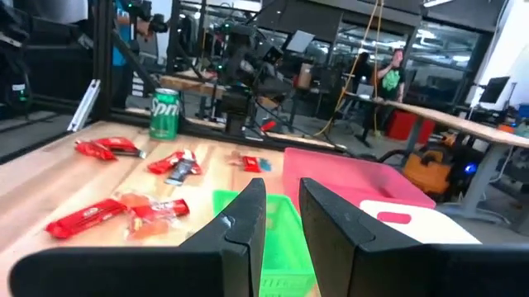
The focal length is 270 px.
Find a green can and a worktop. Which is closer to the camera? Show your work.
Green can: pixel (164, 114), depth ≈ 63.9 cm
Worktop: pixel (50, 177), depth ≈ 42.2 cm
Depths: 42.2 < 63.9
Closer to the camera: worktop
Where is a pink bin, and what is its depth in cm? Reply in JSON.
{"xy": [347, 177], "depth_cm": 62.6}
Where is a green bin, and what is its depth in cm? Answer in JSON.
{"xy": [285, 235], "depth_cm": 36.9}
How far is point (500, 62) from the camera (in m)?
4.078
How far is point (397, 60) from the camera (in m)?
4.041
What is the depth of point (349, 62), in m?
4.490
